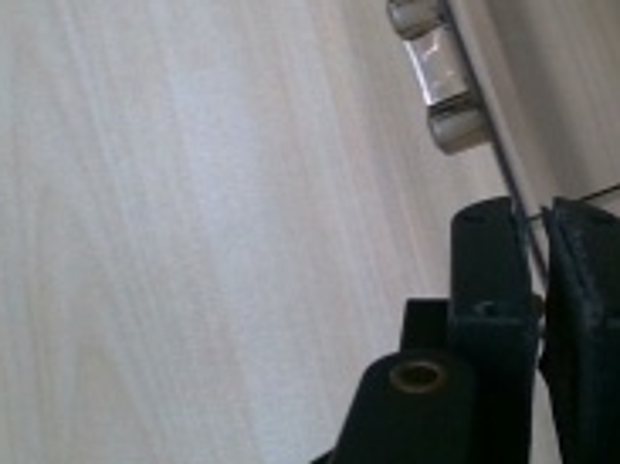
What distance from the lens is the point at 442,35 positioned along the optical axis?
13.9 cm

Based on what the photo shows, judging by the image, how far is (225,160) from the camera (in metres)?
0.20

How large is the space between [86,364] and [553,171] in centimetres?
12.8

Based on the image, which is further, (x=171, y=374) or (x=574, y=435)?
(x=171, y=374)

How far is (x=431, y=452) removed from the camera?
0.195ft

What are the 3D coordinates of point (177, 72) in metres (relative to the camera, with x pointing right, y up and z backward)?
(-0.034, 0.042, -0.204)

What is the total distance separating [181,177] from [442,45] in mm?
87

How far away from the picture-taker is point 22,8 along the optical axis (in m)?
0.22

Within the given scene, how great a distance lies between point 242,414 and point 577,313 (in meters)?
0.13

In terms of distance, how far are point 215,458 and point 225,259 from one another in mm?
49

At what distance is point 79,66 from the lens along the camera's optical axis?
0.21m

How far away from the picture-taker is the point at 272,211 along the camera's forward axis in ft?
0.64

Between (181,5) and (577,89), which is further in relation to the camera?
(181,5)

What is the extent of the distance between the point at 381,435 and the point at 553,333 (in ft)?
0.10

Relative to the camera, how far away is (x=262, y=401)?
0.19 m

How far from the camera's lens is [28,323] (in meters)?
0.21

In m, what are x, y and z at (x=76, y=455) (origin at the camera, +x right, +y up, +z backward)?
(-0.056, -0.056, -0.200)

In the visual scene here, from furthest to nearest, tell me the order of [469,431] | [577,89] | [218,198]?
[218,198]
[577,89]
[469,431]

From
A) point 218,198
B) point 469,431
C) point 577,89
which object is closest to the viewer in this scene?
point 469,431

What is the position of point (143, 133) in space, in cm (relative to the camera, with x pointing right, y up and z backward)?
(-4.2, 2.6, -20.5)

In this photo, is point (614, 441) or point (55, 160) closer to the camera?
point (614, 441)

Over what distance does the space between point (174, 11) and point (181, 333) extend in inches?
3.36

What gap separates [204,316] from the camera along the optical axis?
0.20 m
